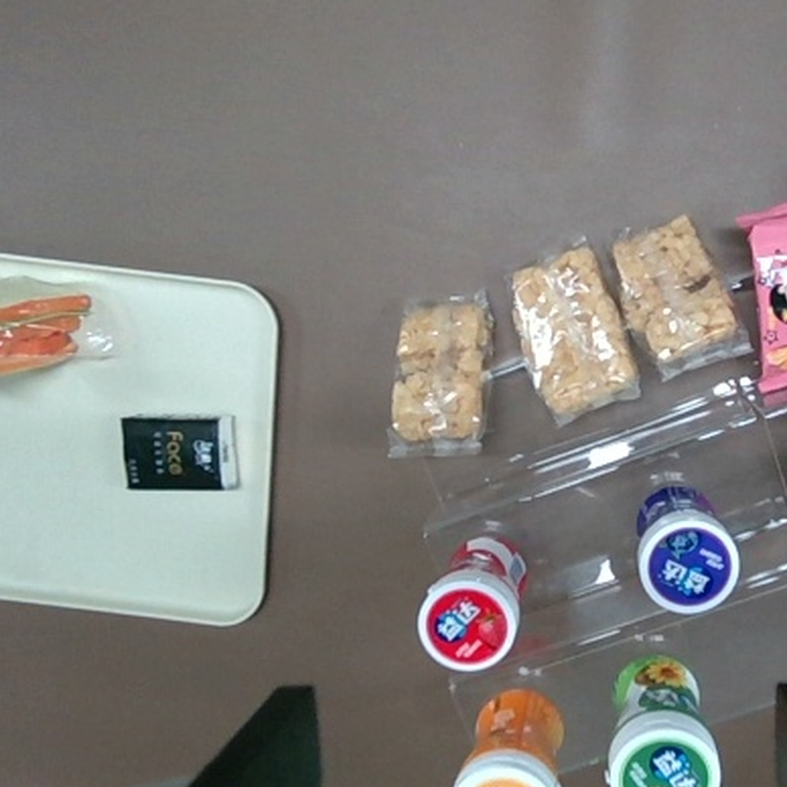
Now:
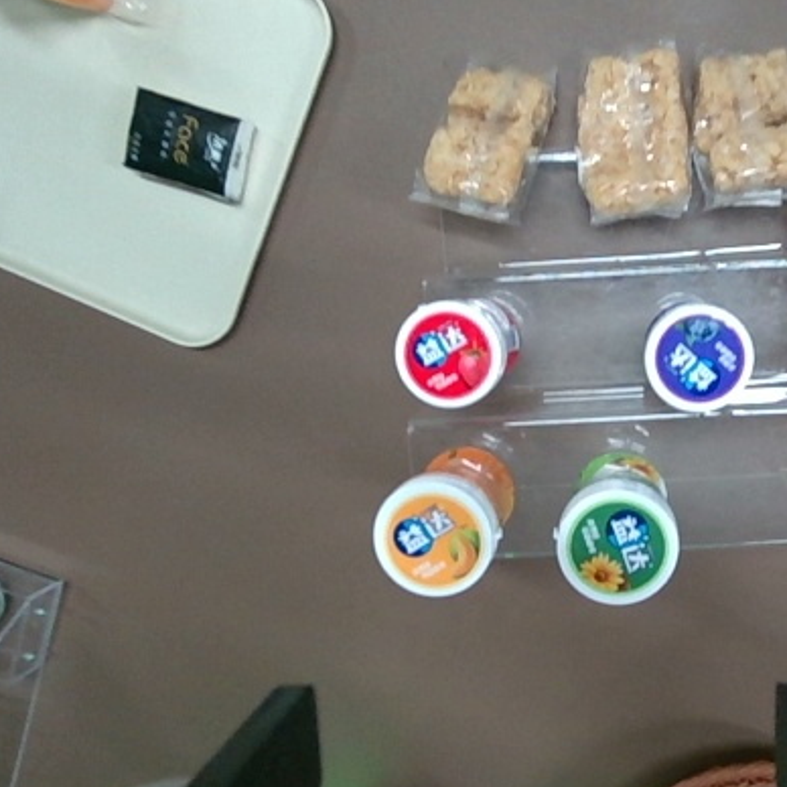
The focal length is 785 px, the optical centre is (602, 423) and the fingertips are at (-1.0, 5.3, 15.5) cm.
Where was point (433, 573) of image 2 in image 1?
out of view
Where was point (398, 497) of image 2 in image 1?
out of view
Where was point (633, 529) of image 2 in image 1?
[674, 761]
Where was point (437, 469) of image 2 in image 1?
[487, 734]
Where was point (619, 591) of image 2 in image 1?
out of view
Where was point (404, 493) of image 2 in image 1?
[467, 784]
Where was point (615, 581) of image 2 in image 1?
out of view
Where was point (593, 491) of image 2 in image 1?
[630, 735]
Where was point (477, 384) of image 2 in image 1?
[500, 643]
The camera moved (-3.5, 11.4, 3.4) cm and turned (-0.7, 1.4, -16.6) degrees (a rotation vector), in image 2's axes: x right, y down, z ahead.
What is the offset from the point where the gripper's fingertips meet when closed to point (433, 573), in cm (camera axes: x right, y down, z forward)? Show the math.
Match in image 1: out of view, so can't triangulate
Depth ≈ 35.1 cm
Right of the camera = (x - centre x) × depth / focal length = (433 - 602) × 35.1 / 785 = -7.6 cm
Down from the camera = (y - centre y) × depth / focal length = (573 - 423) × 35.1 / 785 = 6.7 cm
Offset = (right, down, depth) - fingertips = (-7.6, 6.7, 35.1) - (-1.0, 5.3, 15.5) = (-6.6, 1.4, 19.6) cm
Between the fingers? no
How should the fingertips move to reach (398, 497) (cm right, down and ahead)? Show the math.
Match in image 1: out of view, so can't triangulate
Depth ≈ 34.6 cm
Right of the camera = (x - centre x) × depth / focal length = (398 - 602) × 34.6 / 785 = -9.0 cm
Down from the camera = (y - centre y) × depth / focal length = (497 - 423) × 34.6 / 785 = 3.3 cm
Offset = (right, down, depth) - fingertips = (-9.0, 3.3, 34.6) - (-1.0, 5.3, 15.5) = (-8.0, -2.0, 19.1) cm
Between the fingers? no
